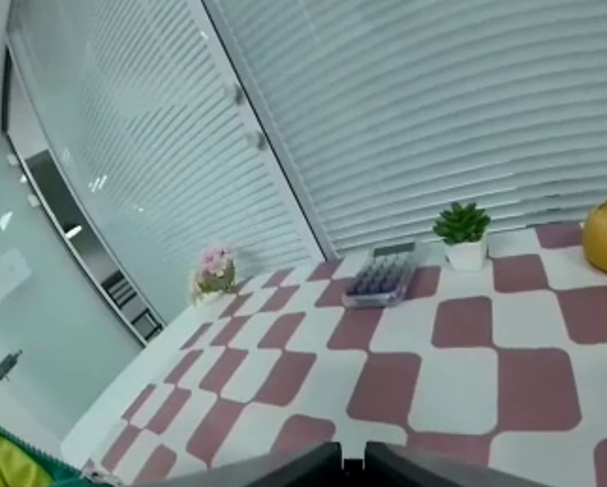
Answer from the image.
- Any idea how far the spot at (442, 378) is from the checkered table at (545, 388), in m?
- roughly 0.090 m
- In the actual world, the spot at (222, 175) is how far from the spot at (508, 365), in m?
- It comes to 0.661 m.
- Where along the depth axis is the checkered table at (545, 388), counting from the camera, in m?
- It's about 0.150 m away.
